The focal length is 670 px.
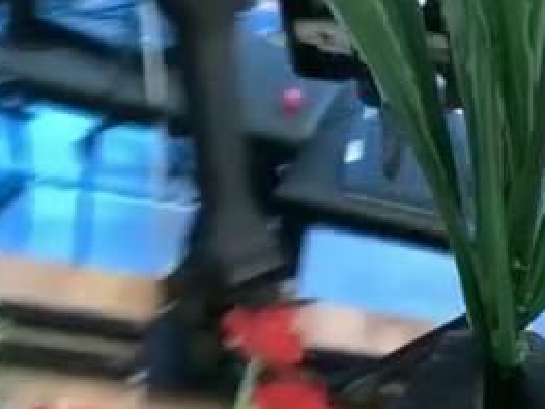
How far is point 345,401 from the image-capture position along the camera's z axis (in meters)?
0.665

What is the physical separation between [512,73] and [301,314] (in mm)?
704

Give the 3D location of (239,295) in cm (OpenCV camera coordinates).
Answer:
(-2.7, 8.0, 59.9)

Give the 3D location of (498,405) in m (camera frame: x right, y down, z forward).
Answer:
(0.030, 0.027, 0.084)

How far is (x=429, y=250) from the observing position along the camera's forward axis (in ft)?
3.104

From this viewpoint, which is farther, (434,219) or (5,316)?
(434,219)

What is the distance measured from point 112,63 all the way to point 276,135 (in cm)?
25.1

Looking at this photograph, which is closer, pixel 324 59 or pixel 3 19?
pixel 324 59

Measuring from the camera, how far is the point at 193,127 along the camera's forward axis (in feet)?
1.878

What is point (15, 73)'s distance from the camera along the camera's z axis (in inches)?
38.38

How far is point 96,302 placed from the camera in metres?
0.759

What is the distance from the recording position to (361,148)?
1088mm

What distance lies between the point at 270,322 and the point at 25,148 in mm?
2411

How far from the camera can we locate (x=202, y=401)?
65.9cm

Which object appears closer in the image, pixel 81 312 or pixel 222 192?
pixel 222 192

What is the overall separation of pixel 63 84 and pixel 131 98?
94mm

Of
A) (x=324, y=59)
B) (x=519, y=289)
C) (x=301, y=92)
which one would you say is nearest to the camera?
(x=519, y=289)

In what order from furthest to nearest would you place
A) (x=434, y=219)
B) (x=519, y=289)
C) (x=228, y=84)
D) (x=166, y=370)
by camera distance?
(x=434, y=219) > (x=166, y=370) > (x=228, y=84) > (x=519, y=289)

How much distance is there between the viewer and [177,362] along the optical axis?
664 millimetres

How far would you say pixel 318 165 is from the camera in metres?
1.036

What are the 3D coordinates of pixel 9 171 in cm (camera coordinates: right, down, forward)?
(-92.5, -11.3, 265.1)

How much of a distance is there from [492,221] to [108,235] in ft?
7.800

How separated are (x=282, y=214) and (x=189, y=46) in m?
0.453
